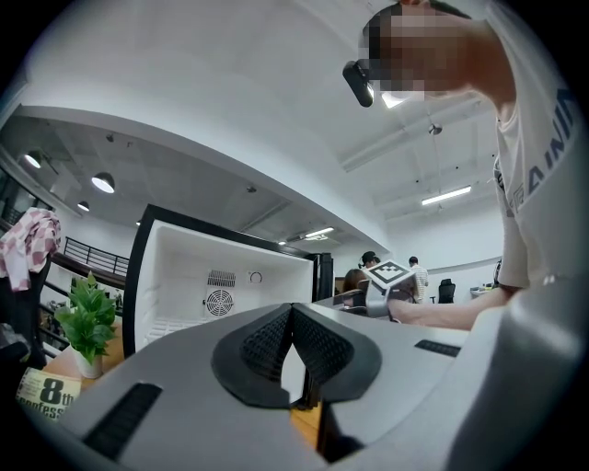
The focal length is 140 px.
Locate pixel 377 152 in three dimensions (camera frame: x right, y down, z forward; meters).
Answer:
(1.576, -1.532, 2.071)

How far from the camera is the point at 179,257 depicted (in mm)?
329

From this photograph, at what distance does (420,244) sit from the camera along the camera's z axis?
10.387ft

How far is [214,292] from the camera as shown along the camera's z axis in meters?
0.38

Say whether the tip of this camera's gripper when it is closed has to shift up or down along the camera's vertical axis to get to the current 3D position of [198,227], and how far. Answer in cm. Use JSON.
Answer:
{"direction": "up", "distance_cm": 6.8}

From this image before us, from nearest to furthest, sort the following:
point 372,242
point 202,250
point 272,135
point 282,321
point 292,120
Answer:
point 282,321 → point 202,250 → point 272,135 → point 292,120 → point 372,242

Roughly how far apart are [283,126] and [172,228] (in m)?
2.22

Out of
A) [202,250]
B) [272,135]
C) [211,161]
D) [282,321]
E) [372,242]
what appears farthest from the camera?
[372,242]

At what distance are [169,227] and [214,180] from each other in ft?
9.43

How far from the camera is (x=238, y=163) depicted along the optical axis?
1192 mm

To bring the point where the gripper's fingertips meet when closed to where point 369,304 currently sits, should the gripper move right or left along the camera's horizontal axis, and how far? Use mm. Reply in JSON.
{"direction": "right", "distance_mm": 102}

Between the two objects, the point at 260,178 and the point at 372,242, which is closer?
the point at 260,178

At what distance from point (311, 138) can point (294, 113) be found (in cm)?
50.6

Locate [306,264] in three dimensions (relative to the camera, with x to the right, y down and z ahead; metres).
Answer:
(0.044, 0.082, 0.389)

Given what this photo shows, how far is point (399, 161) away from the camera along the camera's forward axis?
2.15 metres

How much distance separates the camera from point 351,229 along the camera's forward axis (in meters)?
2.54

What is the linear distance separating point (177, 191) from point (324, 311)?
12.704 ft

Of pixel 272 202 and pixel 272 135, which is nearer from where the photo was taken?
pixel 272 135

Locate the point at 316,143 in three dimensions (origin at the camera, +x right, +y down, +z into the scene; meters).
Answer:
(0.431, -1.608, 2.145)

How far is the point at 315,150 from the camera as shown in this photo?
2079 millimetres

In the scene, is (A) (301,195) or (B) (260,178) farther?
(A) (301,195)

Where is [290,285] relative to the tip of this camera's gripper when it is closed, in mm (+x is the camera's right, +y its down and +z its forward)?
(-11, 101, 305)

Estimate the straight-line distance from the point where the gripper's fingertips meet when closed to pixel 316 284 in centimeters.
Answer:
28.4

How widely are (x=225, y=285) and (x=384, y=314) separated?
1.409 feet

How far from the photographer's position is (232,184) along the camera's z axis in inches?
103.50

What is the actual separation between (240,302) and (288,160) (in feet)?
5.61

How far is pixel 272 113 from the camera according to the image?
163.3cm
